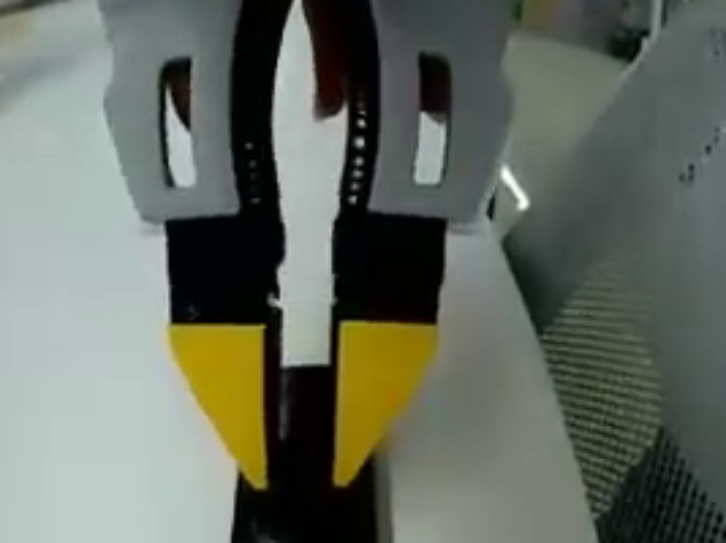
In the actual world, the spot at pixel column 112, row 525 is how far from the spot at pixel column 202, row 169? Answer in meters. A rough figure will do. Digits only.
0.10
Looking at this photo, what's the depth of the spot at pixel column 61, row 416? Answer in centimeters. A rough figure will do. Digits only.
17
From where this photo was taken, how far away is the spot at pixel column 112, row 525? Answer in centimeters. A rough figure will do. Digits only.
14
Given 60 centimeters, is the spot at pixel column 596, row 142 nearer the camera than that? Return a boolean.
true
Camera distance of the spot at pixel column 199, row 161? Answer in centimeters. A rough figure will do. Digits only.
12
